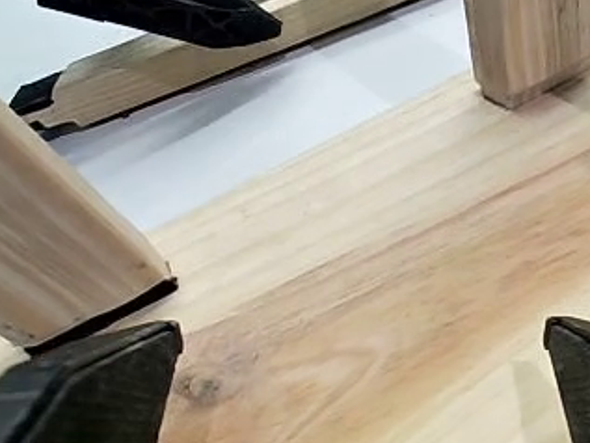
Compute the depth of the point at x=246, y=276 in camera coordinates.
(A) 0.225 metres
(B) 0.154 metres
B
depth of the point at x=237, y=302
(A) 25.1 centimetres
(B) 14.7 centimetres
B
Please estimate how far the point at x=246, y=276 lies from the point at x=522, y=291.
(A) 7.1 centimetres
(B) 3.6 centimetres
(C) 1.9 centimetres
A
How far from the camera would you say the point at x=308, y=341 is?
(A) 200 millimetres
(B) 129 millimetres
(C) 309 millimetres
B
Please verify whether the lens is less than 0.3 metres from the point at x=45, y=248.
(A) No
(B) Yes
B
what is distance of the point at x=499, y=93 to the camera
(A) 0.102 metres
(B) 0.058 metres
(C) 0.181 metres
C
